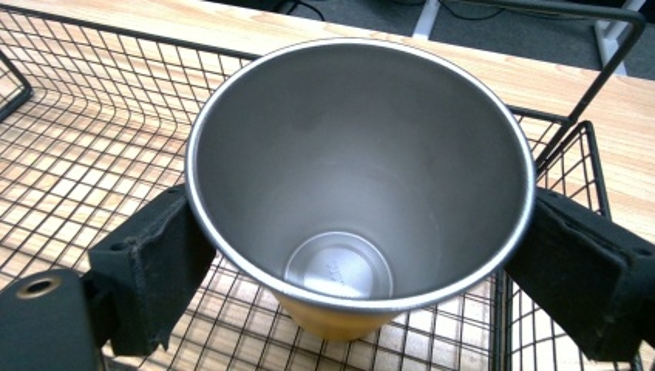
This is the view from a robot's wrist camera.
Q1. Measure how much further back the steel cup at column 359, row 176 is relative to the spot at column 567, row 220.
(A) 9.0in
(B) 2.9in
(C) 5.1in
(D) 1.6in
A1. (B) 2.9in

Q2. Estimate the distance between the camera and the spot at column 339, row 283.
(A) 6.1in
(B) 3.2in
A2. (A) 6.1in

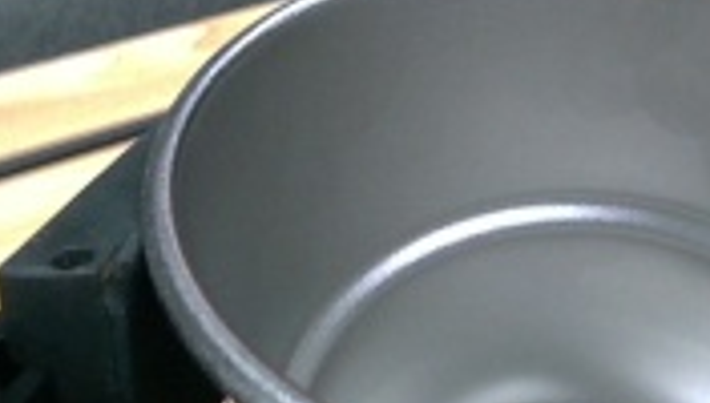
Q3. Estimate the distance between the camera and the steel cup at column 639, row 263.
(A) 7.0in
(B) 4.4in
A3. (B) 4.4in

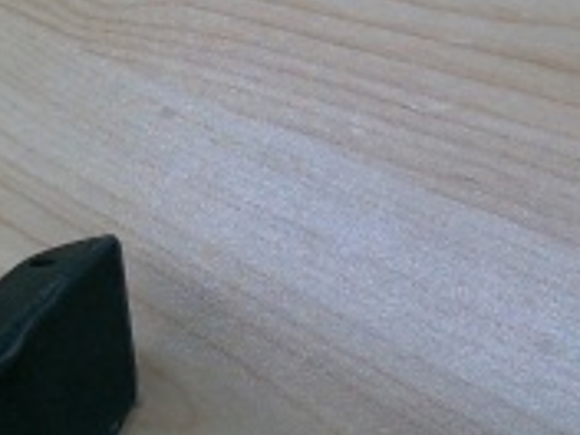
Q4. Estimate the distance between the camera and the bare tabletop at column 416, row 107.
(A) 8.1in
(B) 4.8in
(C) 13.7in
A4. (B) 4.8in

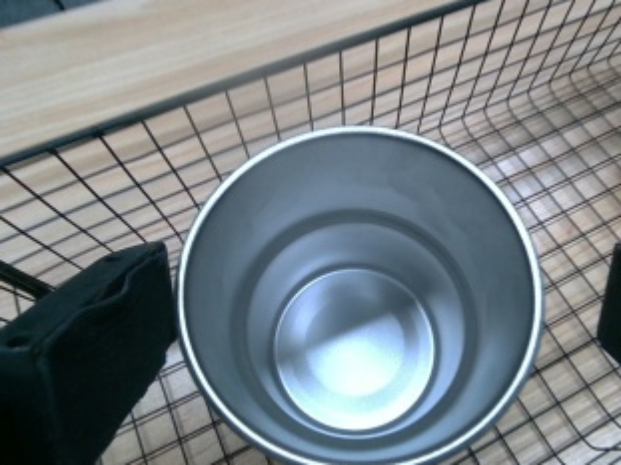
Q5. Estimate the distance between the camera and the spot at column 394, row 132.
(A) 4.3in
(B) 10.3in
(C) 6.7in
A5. (A) 4.3in

